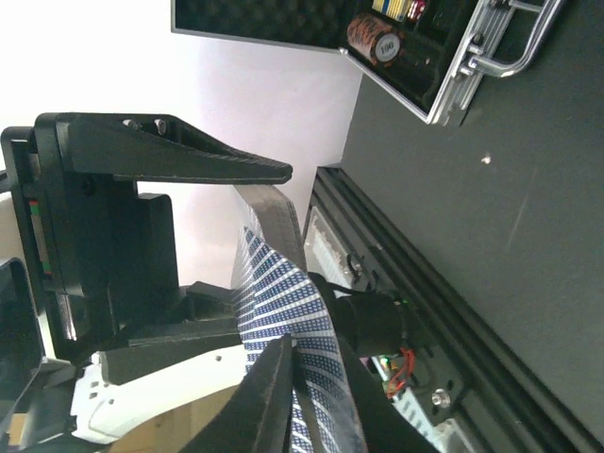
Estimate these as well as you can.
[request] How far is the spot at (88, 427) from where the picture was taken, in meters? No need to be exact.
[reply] Around 0.33 m.
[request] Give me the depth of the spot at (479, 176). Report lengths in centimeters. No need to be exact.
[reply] Approximately 30 cm.
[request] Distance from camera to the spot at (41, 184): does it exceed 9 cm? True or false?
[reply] true
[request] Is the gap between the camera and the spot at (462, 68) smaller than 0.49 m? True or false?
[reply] true
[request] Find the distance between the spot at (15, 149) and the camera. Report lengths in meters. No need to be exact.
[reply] It's about 0.13 m away.
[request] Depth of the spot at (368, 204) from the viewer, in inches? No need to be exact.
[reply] 19 in from the camera.
